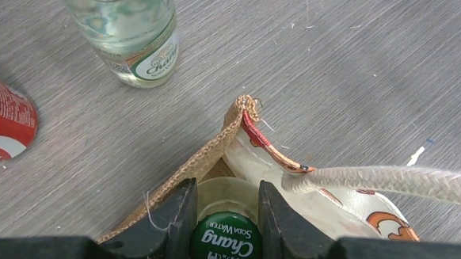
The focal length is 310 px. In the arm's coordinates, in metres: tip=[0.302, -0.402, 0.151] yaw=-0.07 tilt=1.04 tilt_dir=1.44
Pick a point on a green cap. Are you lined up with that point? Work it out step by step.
Green cap: pixel (225, 246)
Going straight down, the gripper lands at: (225, 188)
Gap right in the picture ≈ -0.002 m
Gap up in the picture ≈ -0.023 m
Picture right, in the arm's axes = (cos(yaw), sin(yaw)) = (cos(-0.07), sin(-0.07)) = (0.998, -0.070)
Picture up, in the arm's axes = (-sin(yaw), cos(yaw)) = (0.070, 0.998)
Move = gap right × picture right + gap up × picture up = -0.002 × (0.998, -0.070) + (-0.023) × (0.070, 0.998) = (-0.004, -0.023) m
Goal = tip + move = (0.302, -0.402) + (-0.004, -0.023) = (0.298, -0.425) m
Distance to move = √((-0.004)² + (-0.023)²) = 0.023 m
Lined up (within 0.02 m)? 0.023 ≥ 0.02, so no
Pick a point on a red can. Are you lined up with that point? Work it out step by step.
Red can: pixel (6, 118)
Going straight down, the gripper lands at: (225, 188)
Gap right in the picture ≈ -0.151 m
Gap up in the picture ≈ 0.052 m
Picture right, in the arm's axes = (cos(yaw), sin(yaw)) = (cos(-0.07), sin(-0.07)) = (0.998, -0.070)
Picture up, in the arm's axes = (-sin(yaw), cos(yaw)) = (0.070, 0.998)
Move = gap right × picture right + gap up × picture up = -0.151 × (0.998, -0.070) + 0.052 × (0.070, 0.998) = (-0.147, 0.062) m
Goal = tip + move = (0.302, -0.402) + (-0.147, 0.062) = (0.155, -0.340) m
Distance to move = √((-0.147)² + 0.062²) = 0.160 m
Lined up (within 0.02 m)? 0.160 ≥ 0.02, so no
